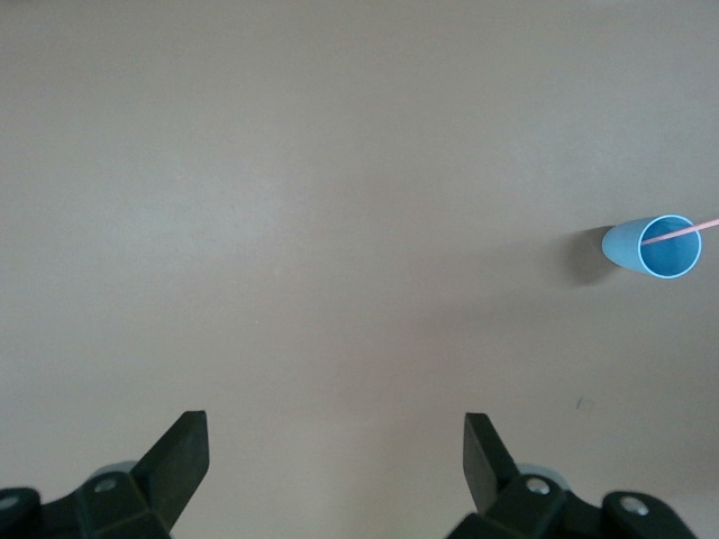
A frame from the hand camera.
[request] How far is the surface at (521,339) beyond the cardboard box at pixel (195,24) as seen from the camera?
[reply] not in frame
